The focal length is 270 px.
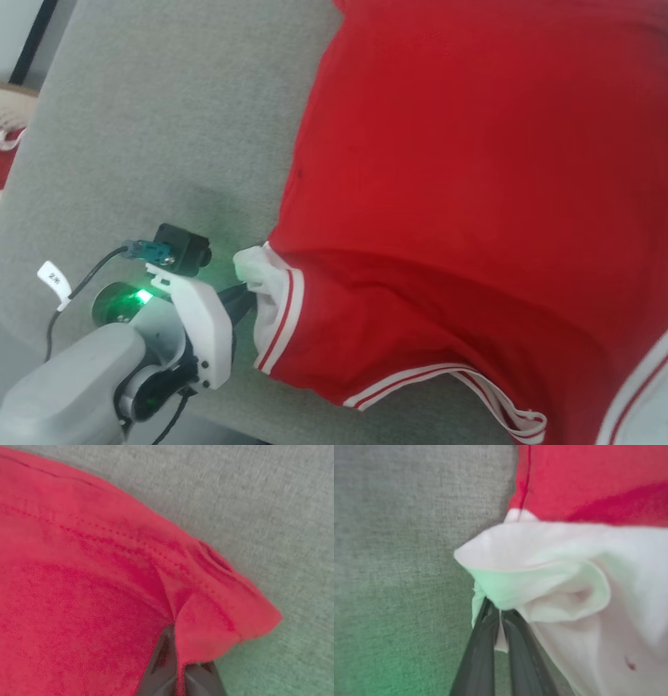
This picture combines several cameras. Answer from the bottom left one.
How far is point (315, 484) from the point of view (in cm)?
10.8

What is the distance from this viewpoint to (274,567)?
10.3 centimetres

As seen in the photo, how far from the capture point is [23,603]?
0.115 metres

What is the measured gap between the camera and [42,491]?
113 mm

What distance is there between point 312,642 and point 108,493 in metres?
0.098

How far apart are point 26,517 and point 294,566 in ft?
0.364

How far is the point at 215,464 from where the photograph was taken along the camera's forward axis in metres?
0.113

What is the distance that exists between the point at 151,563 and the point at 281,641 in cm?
5.7

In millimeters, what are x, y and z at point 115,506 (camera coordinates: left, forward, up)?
(20, 108, 25)

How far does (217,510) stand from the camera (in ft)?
0.362

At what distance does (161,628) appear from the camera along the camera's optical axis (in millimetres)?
106

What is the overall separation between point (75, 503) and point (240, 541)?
0.068 meters

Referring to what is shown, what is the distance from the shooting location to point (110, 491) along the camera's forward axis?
0.363 feet

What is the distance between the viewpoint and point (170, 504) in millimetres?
113

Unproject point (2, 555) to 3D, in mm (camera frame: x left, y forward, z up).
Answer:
(70, 116, 6)

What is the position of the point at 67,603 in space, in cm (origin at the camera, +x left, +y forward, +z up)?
(4.1, 11.3, -1.4)

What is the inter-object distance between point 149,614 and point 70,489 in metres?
0.060
